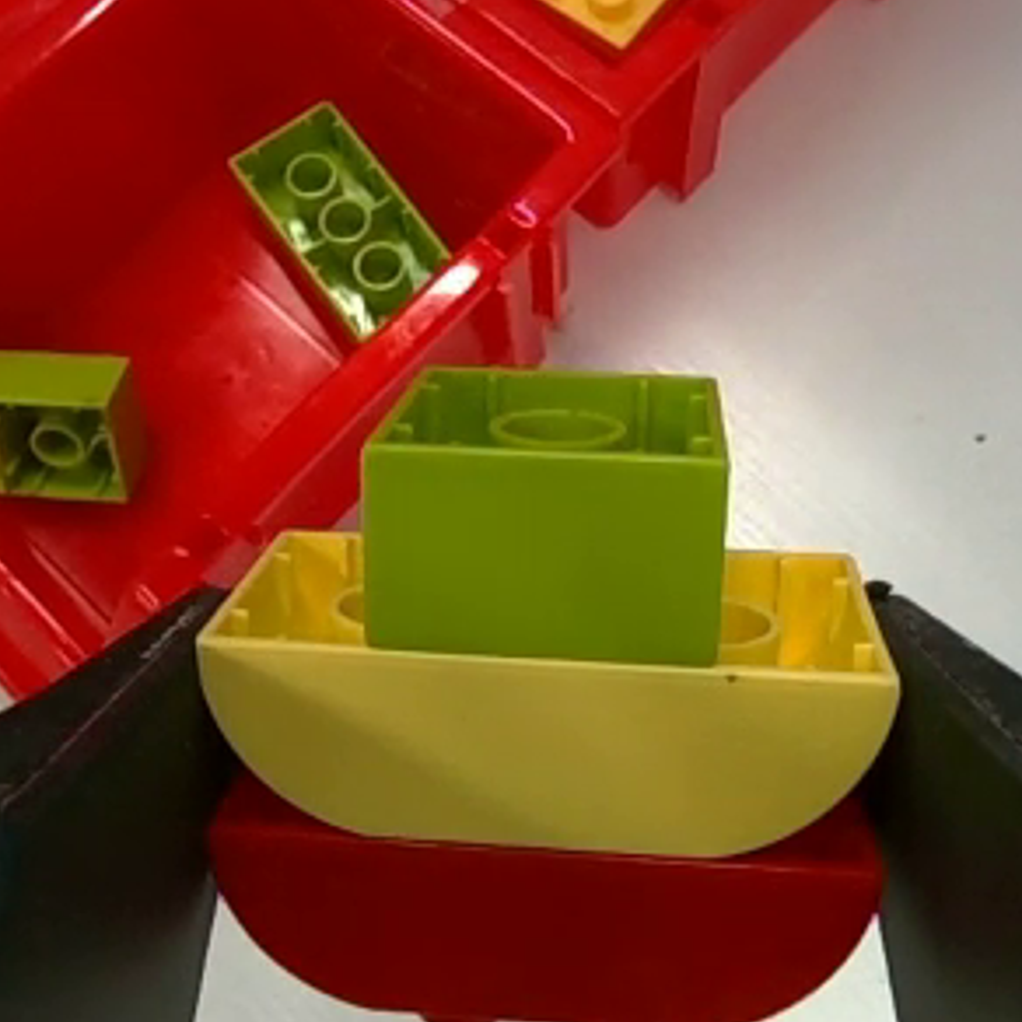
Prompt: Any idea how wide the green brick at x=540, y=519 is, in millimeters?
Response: ~31 mm.

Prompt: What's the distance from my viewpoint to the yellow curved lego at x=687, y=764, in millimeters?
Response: ~122 mm.

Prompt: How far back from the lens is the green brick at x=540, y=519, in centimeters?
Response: ~11.8 cm.

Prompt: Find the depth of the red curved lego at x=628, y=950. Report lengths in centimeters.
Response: ~12.8 cm.

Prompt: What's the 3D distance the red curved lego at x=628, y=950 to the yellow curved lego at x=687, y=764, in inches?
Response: ~0.8 in.

